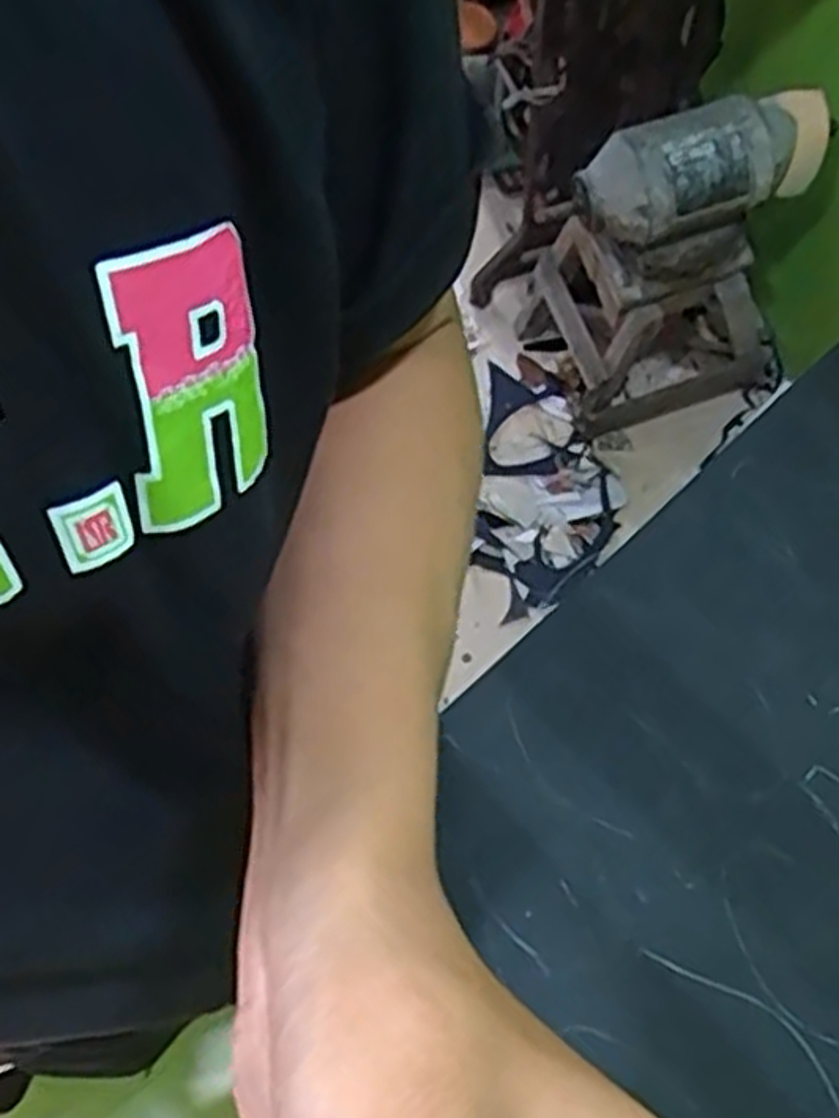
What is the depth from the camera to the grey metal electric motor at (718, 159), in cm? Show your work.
Edge pixels: (577, 207), (831, 125)
Actual size across the view ≈ 30.8 cm
Size in pixels = √((831 - 577)² + (207 - 125)²) = 267 px
Focal length ≈ 1040 px
Depth = focal length · actual size / size in pixels = 1040 · 30.8 / 267 = 120.0 cm
